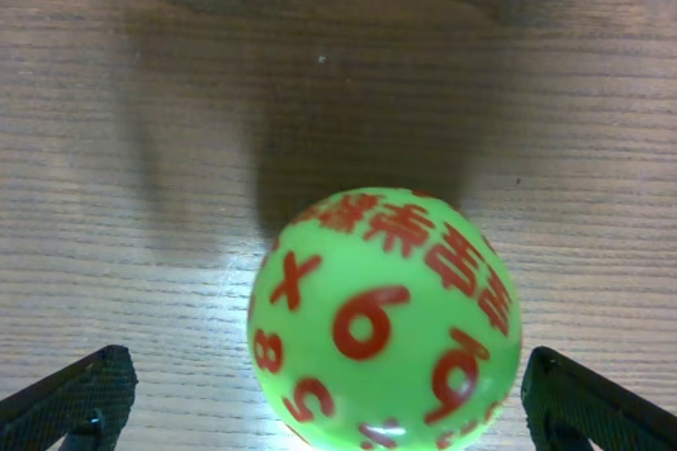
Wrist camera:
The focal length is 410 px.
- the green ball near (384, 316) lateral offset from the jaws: 1.3 centimetres right
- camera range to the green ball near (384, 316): 7.7 centimetres
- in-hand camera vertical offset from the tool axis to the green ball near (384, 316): 2.3 centimetres up
